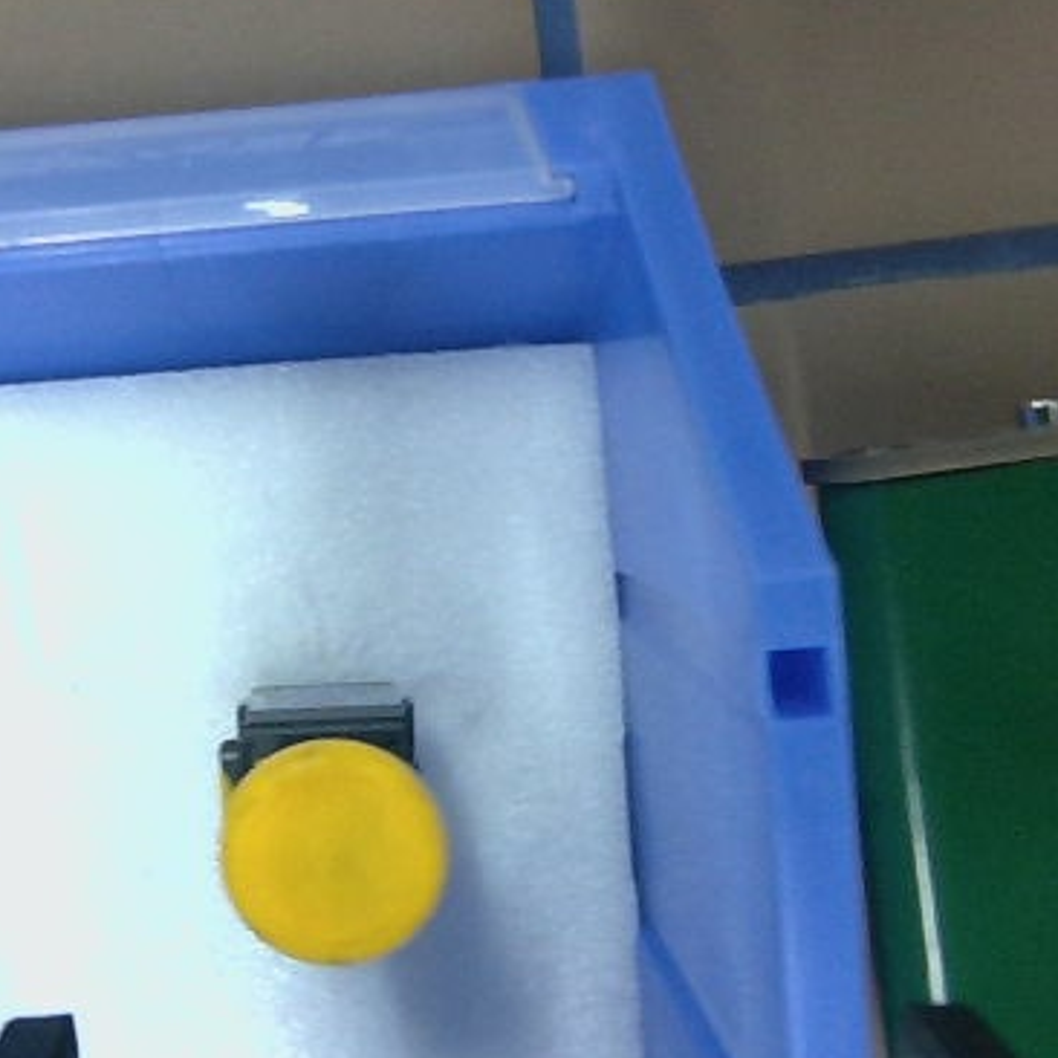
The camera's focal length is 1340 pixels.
Q: How far away does the white foam sit from the point where this was shot? In centimetres, please.
A: 29.7
Q: How far away does the yellow button sit from the point where this was shot? In centimetres, please.
A: 22.2
Q: Quick check: how far is the yellow button near (339, 842) from the white foam near (88, 562)? In centimetres, please.
A: 10.5
Q: The yellow button width? In centimetres, please.
A: 3.7
